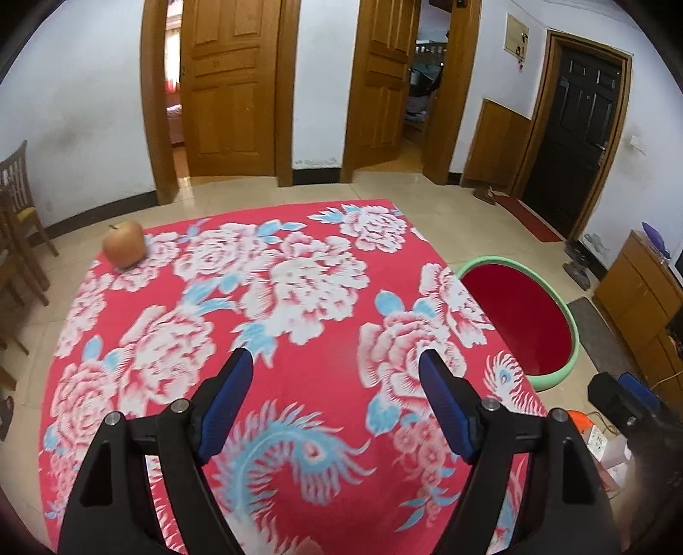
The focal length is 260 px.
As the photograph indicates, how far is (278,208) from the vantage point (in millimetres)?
421

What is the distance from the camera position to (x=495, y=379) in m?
0.222

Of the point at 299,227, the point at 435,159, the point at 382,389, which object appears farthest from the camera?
the point at 435,159

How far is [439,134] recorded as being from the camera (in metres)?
1.870

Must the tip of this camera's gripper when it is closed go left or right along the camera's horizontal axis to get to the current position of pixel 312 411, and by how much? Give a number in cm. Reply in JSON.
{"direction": "left", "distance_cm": 2.1}

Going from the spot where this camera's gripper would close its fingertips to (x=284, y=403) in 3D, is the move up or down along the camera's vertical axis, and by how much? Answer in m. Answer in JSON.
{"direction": "down", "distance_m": 0.064}

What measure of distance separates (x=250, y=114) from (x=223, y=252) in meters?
1.698

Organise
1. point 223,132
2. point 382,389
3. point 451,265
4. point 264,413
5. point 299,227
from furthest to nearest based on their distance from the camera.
point 223,132
point 451,265
point 299,227
point 382,389
point 264,413

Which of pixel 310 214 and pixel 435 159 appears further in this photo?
pixel 435 159

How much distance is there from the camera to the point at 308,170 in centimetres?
170.0

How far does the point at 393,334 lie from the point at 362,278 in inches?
3.31

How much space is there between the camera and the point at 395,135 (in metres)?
2.207

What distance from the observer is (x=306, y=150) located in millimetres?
1594

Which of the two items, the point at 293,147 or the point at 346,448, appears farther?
the point at 293,147

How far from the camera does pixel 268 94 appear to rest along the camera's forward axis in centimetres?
139.0

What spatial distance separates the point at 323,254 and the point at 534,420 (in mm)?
304

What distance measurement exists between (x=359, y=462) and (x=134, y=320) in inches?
10.81

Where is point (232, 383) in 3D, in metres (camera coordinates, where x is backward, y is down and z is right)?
(-0.090, 0.038, -0.041)

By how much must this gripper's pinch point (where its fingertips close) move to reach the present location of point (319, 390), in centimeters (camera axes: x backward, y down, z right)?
(-7.8, 5.6, -1.6)

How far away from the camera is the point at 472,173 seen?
2048mm

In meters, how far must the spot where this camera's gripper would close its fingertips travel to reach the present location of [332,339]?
0.119

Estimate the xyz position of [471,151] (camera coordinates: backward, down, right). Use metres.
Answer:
(-1.884, -1.153, 1.162)

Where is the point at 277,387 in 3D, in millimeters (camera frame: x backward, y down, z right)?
(-206, 89, -52)

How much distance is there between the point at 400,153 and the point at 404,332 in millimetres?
2827

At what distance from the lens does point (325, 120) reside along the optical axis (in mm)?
1472

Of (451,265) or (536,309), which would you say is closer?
(536,309)

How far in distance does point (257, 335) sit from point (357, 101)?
1.728 m
